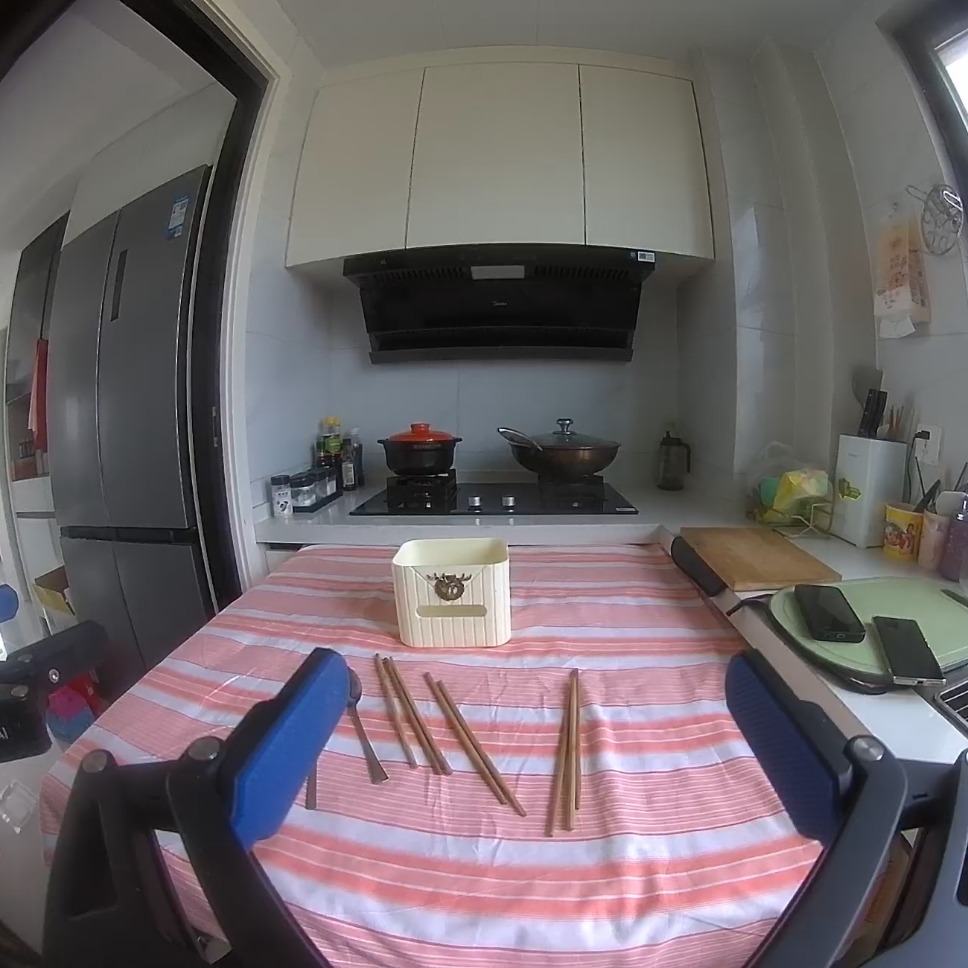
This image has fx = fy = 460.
Prompt: Pick the nearer of the wooden board at (751, 559) and the cream utensil box at (450, 583).
Response: the cream utensil box

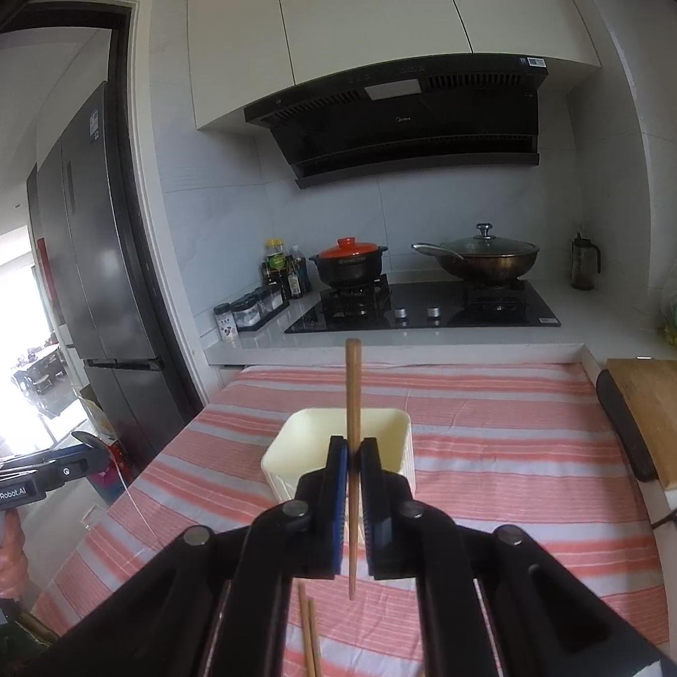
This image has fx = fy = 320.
Prompt: Pick the nearer of the red-lidded pot and the wok at (485, 259).
Response: the wok

